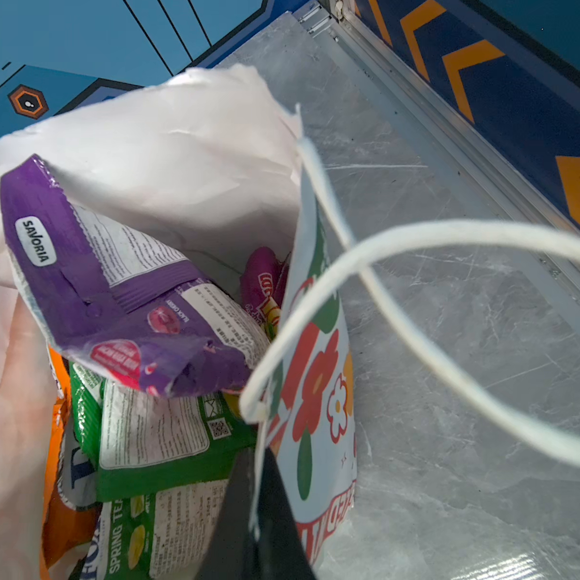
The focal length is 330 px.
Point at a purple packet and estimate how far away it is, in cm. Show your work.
Pixel: (112, 281)
Opposite edges: (70, 358), (152, 237)
Apparent size = sqrt((152 - 70)^2 + (358 - 237)^2) = 146 px
Physical size ≈ 6.6 cm
Distance from the camera = focal length * physical size / apparent size = 330 * 6.6 / 146 = 14.9 cm
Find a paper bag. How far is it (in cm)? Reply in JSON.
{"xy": [152, 151], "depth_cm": 14.1}
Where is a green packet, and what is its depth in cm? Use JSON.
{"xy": [152, 436], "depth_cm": 17.2}
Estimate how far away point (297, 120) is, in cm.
11.2
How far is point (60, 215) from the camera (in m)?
0.141
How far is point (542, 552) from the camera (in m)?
0.234
